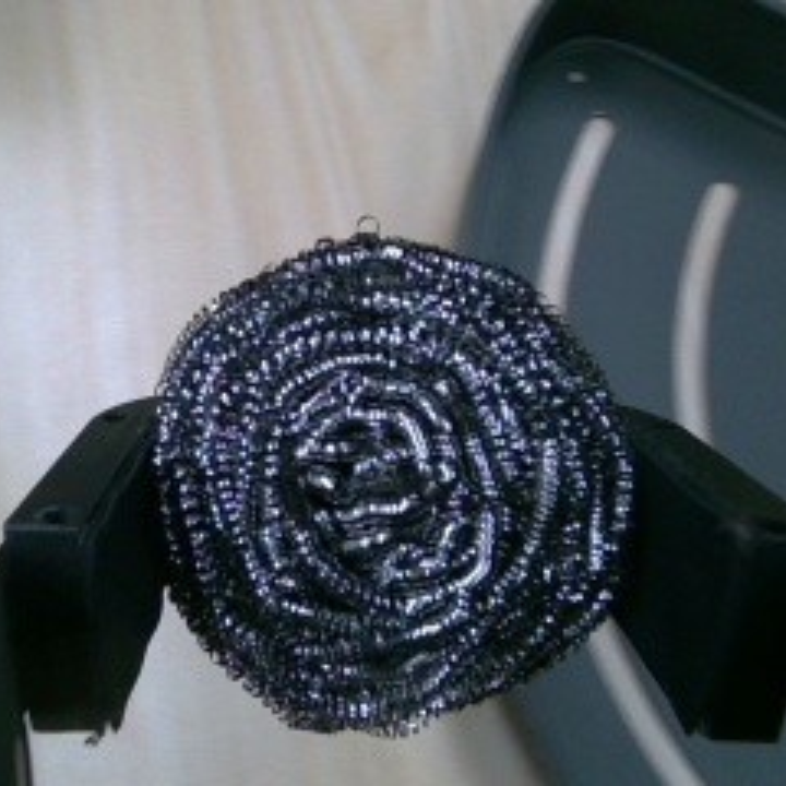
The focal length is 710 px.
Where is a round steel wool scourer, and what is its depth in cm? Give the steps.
Location: (391, 463)
Endpoints: (276, 265), (489, 693)
Apparent span = √((489 − 276)² + (693 − 265)²) = 478 px
Real span ≈ 4.6 cm
Depth = focal length × real span / apparent span = 710 × 4.6 / 478 = 6.8 cm
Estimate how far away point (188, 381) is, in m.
0.07
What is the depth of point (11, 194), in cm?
22.6
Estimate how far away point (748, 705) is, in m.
0.07
